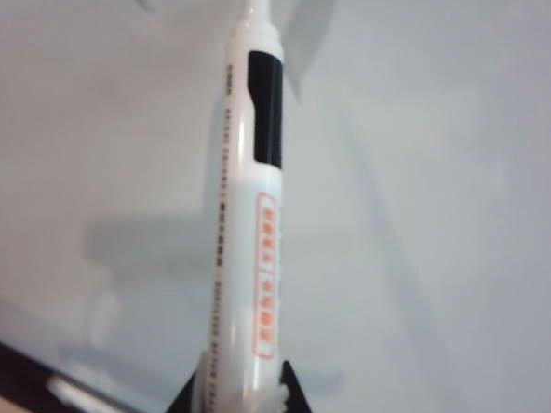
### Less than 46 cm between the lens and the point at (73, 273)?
Yes.

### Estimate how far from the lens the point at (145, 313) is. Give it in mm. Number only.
322

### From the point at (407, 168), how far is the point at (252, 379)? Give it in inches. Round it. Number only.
11

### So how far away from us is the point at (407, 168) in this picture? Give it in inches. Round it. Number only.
14

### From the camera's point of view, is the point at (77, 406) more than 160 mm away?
Yes.

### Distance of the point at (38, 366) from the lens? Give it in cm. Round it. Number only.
38

